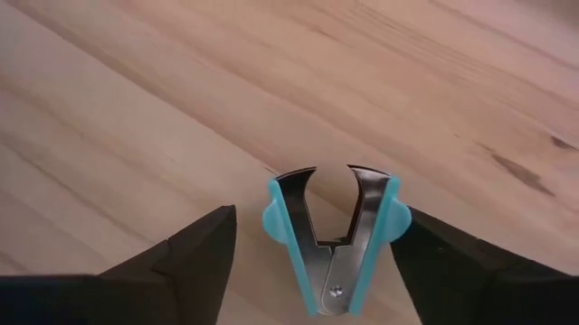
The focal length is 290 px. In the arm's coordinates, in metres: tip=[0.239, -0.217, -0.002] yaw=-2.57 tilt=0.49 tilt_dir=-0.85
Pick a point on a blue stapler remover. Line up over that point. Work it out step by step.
Blue stapler remover: pixel (335, 264)
Going straight down, the gripper lands at: (315, 214)
Offset right in the image ≈ 0.007 m
Offset up in the image ≈ -0.017 m
Image right, in the arm's axes = (cos(yaw), sin(yaw)) = (cos(-2.57), sin(-2.57)) = (-0.841, -0.541)
Image up, in the arm's axes = (-sin(yaw), cos(yaw)) = (0.541, -0.841)
Move = offset right × image right + offset up × image up = 0.007 × (-0.841, -0.541) + (-0.017) × (0.541, -0.841) = (-0.015, 0.011) m
Goal = tip + move = (0.239, -0.217) + (-0.015, 0.011) = (0.224, -0.206) m
Distance to move = √((-0.015)² + 0.011²) = 0.019 m
Lined up before moving (within 0.02 m)? 0.019 < 0.02, so yes
